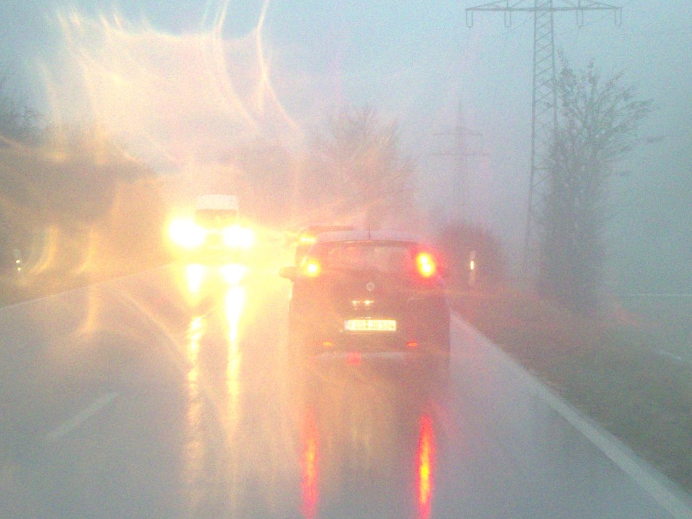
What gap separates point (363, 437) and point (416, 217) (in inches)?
86.0

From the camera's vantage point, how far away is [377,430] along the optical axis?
1956cm

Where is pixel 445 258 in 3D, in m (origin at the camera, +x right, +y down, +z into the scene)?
(0.97, -0.01, 19.66)

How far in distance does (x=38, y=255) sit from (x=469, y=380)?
78.6 feet

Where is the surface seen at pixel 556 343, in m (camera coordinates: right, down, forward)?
(2.66, 1.06, 25.44)

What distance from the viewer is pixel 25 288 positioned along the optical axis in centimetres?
4179

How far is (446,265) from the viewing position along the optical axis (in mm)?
19857

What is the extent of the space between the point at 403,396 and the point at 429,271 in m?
1.23

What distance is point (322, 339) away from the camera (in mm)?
19541

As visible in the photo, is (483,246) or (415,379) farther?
(483,246)

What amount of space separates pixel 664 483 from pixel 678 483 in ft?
0.38

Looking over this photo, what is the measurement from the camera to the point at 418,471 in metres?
19.5

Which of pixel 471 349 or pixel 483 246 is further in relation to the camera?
pixel 483 246

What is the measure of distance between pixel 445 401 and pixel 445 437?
352 mm

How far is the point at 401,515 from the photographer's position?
766 inches

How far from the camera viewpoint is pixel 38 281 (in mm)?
41942

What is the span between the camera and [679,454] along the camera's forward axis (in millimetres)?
13221

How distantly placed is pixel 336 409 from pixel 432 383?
3.16 ft

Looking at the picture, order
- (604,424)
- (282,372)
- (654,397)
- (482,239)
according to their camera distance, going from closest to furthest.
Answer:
1. (604,424)
2. (654,397)
3. (282,372)
4. (482,239)

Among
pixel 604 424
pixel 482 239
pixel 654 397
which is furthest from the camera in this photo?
pixel 482 239

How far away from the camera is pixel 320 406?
19.6m

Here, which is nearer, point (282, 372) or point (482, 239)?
point (282, 372)

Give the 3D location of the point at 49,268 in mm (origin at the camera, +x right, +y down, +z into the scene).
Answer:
(-6177, 182, 42097)
